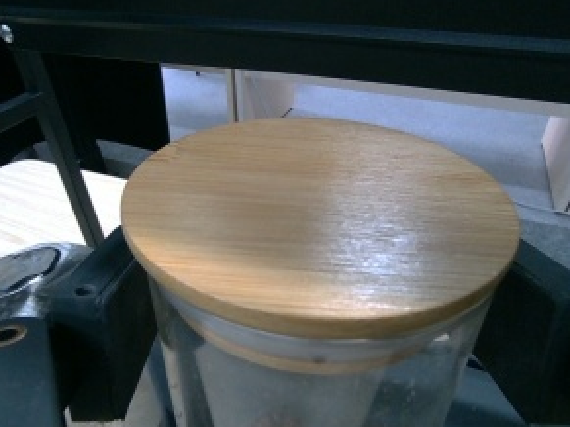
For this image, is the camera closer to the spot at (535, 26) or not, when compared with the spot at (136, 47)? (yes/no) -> Yes
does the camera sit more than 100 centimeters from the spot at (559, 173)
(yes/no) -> Yes
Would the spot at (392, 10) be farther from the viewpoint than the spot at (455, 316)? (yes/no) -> Yes
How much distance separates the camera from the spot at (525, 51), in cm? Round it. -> 15 centimeters
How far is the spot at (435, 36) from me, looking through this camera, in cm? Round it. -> 15 centimeters
